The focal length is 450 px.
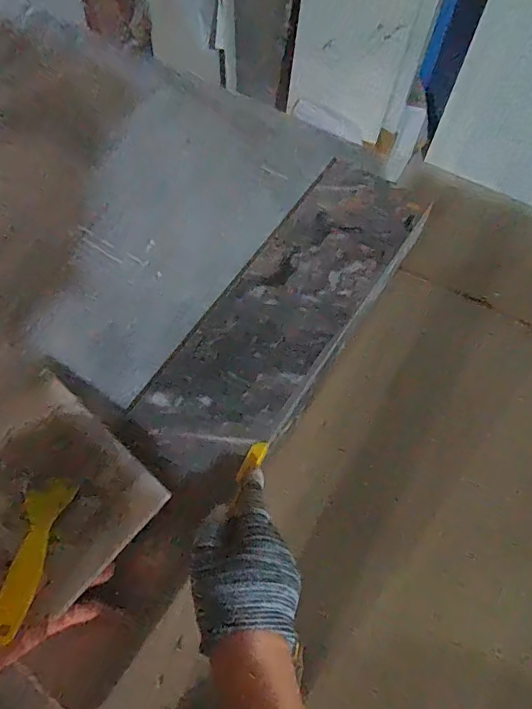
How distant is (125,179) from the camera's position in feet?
1.961

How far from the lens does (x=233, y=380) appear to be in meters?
0.472

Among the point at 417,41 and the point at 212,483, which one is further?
the point at 417,41

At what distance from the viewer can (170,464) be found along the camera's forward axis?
1.451ft

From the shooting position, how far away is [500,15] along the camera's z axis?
50.21 inches

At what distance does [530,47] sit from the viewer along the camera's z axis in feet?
4.292

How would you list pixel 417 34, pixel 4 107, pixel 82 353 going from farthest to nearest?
1. pixel 417 34
2. pixel 4 107
3. pixel 82 353

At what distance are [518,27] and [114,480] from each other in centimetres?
161.6

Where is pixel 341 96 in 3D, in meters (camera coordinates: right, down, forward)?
(0.242, -0.827, 1.444)

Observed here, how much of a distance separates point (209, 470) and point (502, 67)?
1.551 metres

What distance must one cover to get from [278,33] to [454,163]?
73.1 cm

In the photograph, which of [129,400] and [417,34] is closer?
[129,400]

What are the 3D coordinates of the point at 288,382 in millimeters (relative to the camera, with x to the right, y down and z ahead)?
(24, 29, 469)

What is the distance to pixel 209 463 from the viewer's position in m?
0.442

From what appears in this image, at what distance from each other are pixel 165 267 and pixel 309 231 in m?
0.179

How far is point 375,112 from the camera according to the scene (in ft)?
4.695

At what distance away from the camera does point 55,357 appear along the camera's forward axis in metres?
0.496

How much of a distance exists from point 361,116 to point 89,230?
1.187 m

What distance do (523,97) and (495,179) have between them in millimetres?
245

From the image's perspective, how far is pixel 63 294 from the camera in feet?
1.774

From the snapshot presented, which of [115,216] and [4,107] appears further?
[4,107]

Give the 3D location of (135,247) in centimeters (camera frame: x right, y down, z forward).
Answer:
(-16.1, -13.2, 55.6)

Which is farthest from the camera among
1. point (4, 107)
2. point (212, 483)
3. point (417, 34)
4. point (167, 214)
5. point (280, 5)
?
point (280, 5)
